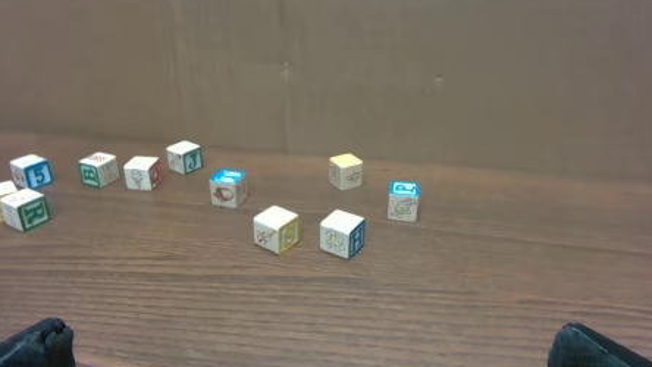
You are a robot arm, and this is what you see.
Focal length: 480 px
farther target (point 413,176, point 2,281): point 413,176
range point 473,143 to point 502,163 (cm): 4.7
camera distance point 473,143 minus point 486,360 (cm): 26.0
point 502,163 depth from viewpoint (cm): 60.2
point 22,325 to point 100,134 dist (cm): 40.9
